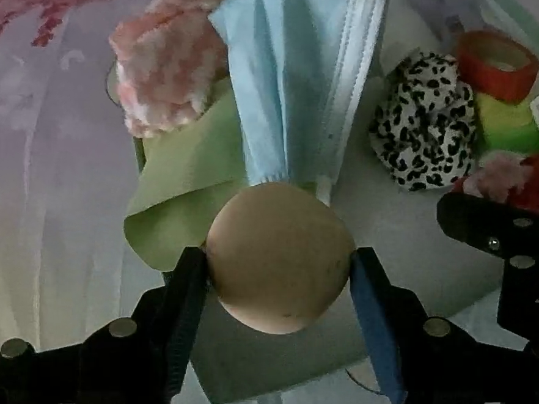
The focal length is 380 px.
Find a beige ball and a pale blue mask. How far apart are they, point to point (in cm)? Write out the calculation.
Beige ball: at (278, 249), depth: about 11.1 cm
Pale blue mask: at (299, 34), depth: about 13.2 cm
Gap across the image: about 7.3 cm
Depth gap = 13.2 - 11.1 = 2.1 cm
Total distance = sqrt(gap across the image^2 + depth gap^2) = sqrt(7.3^2 + 2.1^2) = 7.6 cm
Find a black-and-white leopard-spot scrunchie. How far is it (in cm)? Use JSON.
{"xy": [421, 131], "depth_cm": 17.9}
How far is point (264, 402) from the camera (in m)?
0.143
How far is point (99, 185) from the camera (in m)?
0.197
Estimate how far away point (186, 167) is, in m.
0.146
